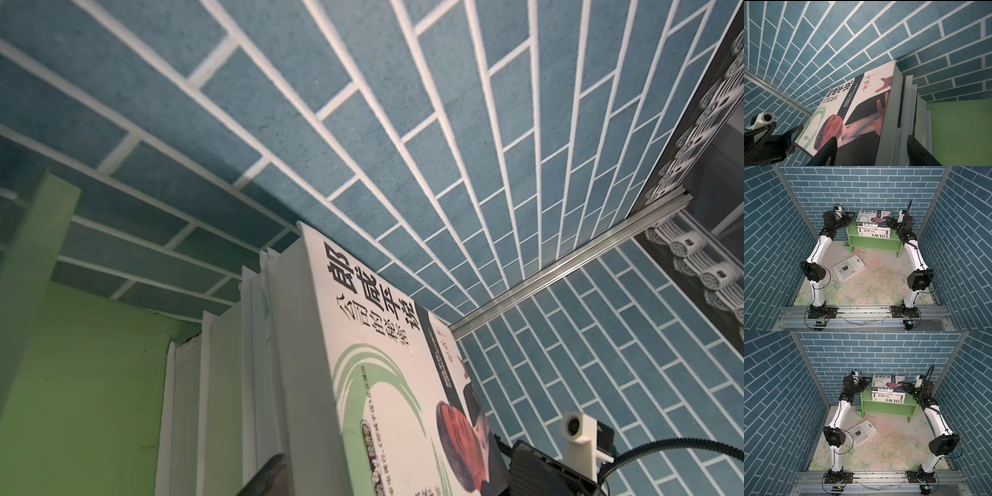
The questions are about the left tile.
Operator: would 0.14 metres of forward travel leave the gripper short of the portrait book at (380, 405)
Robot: No
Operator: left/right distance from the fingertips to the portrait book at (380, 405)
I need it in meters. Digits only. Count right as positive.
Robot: -0.009
